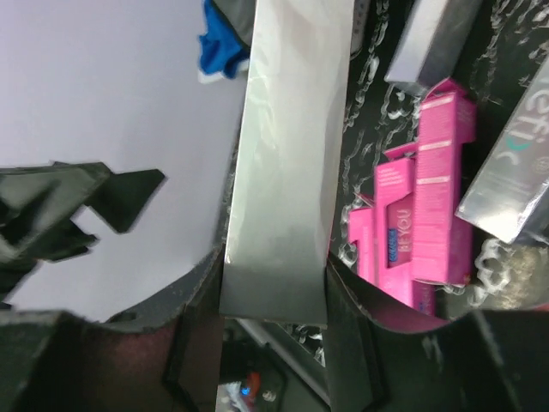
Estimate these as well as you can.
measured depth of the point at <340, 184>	43 cm.
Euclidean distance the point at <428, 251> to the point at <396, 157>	11 cm.
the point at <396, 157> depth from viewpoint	34 cm.
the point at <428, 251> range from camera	28 cm.
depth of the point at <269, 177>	12 cm.
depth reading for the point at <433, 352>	4 cm.
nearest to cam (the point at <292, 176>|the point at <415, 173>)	The point at <292, 176>.
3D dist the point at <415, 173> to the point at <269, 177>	23 cm.
